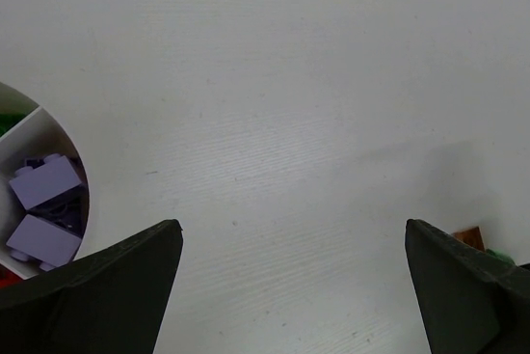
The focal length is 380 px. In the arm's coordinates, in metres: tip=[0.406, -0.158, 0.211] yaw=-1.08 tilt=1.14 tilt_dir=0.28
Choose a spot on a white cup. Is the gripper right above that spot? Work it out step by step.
White cup: at (27, 125)
Spot straight below the gripper: (208, 249)
Offset right in the image ≈ -0.117 m
Offset up in the image ≈ 0.061 m
Image right, in the arm's axes = (cos(yaw), sin(yaw)) = (cos(-1.08), sin(-1.08)) = (0.471, -0.882)
Image up, in the arm's axes = (-sin(yaw), cos(yaw)) = (0.882, 0.471)
Move = offset right × image right + offset up × image up = -0.117 × (0.471, -0.882) + 0.061 × (0.882, 0.471) = (-0.001, 0.132) m
Goal = tip + move = (0.406, -0.158) + (-0.001, 0.132) = (0.405, -0.026) m
Distance to move = √((-0.001)² + 0.132²) = 0.132 m
Lined up (within 0.02 m)? 0.132 ≥ 0.02, so no
